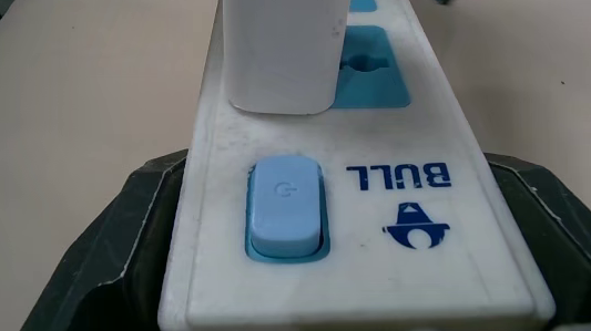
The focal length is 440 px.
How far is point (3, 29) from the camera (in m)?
0.189
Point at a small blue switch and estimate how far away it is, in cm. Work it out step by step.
Location: (285, 193)
Endpoints: (248, 207), (321, 207)
Span in pixels = 321 - 248 = 73 px
True span ≈ 1.1 cm
Depth = focal length * true span / span in pixels = 440 * 1.1 / 73 = 6.6 cm
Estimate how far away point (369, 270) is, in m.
0.062
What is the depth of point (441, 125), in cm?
8.1
